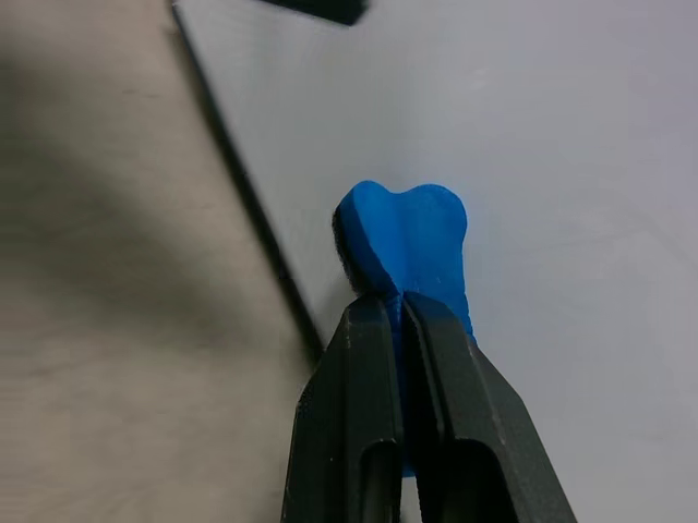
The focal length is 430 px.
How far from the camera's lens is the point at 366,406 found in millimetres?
63

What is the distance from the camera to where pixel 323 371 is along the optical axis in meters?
0.072

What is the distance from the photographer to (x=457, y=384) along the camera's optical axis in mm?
66

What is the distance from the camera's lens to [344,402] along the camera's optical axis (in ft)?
0.210

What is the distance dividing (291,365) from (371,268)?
56 mm

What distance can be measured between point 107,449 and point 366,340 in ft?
0.218

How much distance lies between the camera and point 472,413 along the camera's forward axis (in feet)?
0.206

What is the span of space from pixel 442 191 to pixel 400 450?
0.269 ft

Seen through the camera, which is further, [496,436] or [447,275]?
[447,275]

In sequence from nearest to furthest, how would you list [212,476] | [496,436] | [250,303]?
1. [496,436]
2. [212,476]
3. [250,303]

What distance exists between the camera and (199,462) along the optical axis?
0.107m

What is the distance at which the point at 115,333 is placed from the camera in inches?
4.25

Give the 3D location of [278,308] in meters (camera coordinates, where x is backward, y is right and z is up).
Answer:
(-0.149, -0.022, -0.016)

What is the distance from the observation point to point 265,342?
0.140 meters

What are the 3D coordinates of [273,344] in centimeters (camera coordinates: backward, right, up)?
(-14.1, -2.3, -2.7)

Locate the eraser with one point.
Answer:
(404, 233)

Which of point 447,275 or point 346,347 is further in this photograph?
point 447,275

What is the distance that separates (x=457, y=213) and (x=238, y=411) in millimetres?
84
